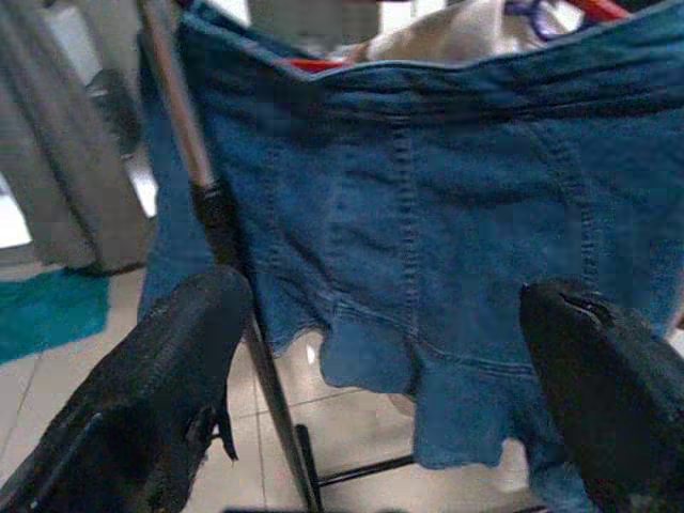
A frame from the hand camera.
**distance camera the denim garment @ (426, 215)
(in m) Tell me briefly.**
The z-distance from the camera to the denim garment @ (426, 215) is 0.280 m.

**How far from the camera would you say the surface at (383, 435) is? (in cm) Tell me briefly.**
The estimated depth of the surface at (383, 435) from the camera is 91.0 cm.

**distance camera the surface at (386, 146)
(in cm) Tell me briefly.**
Seen from the camera, the surface at (386, 146) lies at a depth of 26.0 cm.

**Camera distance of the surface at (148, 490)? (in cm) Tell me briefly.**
Measured from the camera, the surface at (148, 490) is 6.5 cm away.

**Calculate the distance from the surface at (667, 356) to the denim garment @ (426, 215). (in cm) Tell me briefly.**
Between the surface at (667, 356) and the denim garment @ (426, 215), the distance is 21.8 cm.

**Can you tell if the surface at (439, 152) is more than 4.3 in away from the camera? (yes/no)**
Yes.

